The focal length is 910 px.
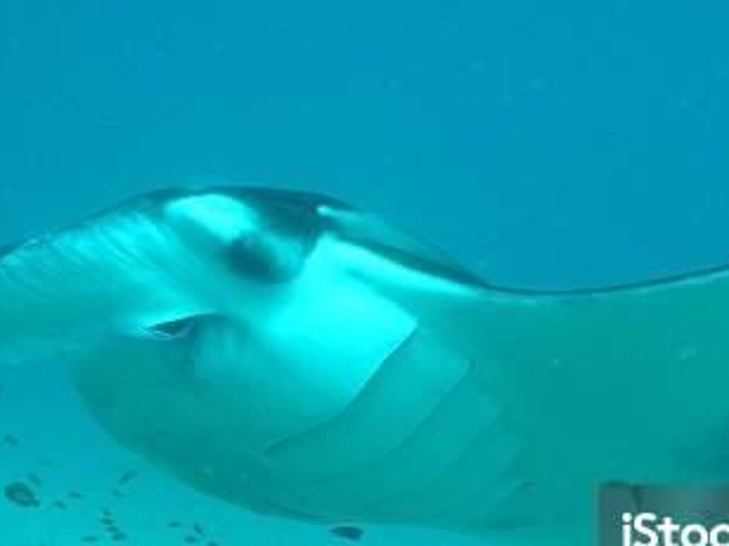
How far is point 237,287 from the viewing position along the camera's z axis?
2.78m

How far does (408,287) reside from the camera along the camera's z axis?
106 inches

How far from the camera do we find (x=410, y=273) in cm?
266

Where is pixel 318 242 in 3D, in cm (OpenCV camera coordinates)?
(-13, -8, 272)

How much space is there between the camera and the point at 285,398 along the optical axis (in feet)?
9.71

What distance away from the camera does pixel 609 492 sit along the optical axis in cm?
355

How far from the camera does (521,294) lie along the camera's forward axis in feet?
8.60

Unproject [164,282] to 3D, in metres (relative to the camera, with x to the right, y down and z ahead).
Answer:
(-0.59, 0.04, 2.83)

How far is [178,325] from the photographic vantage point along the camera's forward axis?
3.01 metres

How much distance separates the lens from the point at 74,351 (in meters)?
3.18

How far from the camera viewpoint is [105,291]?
9.36 feet
